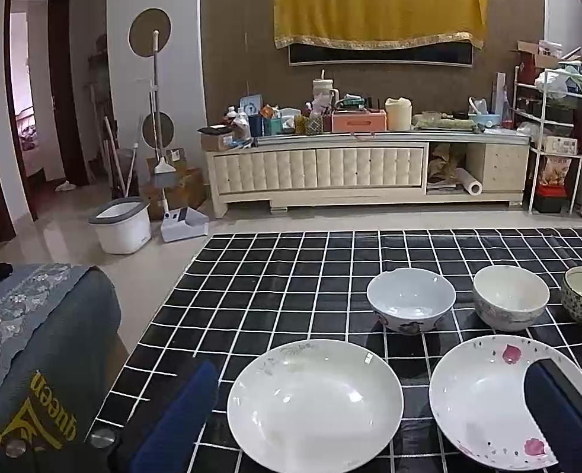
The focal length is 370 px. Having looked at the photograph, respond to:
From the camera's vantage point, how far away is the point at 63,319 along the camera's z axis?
599 mm

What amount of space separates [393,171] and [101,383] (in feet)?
5.24

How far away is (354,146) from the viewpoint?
173.1 cm

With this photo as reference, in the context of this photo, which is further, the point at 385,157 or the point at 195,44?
the point at 195,44

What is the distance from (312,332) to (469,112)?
1.81m

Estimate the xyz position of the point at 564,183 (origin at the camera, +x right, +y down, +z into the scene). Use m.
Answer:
(1.508, -0.325, 1.600)

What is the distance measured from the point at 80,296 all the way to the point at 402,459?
675 millimetres

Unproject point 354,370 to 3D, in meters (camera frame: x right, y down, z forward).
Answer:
(0.066, 0.148, 0.379)

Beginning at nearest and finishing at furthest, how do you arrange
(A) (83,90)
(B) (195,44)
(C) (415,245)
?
(C) (415,245), (B) (195,44), (A) (83,90)

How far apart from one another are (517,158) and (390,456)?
187.3cm

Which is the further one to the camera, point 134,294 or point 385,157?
point 385,157

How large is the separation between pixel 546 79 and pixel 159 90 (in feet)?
7.24

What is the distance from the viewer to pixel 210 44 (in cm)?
194.1

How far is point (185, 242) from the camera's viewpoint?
178.3 cm

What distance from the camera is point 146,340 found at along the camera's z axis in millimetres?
491

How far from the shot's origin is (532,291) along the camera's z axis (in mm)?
423

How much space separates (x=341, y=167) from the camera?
1.80 metres

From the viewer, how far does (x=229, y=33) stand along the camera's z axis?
1.89 m

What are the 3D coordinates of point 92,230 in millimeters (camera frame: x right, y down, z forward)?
(-1309, -53, 2113)

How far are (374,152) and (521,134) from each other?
82.9cm

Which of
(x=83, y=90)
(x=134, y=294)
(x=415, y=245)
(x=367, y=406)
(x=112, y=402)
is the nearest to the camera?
(x=367, y=406)

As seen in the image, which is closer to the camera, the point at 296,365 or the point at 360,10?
the point at 296,365

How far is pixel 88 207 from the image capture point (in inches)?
101.60
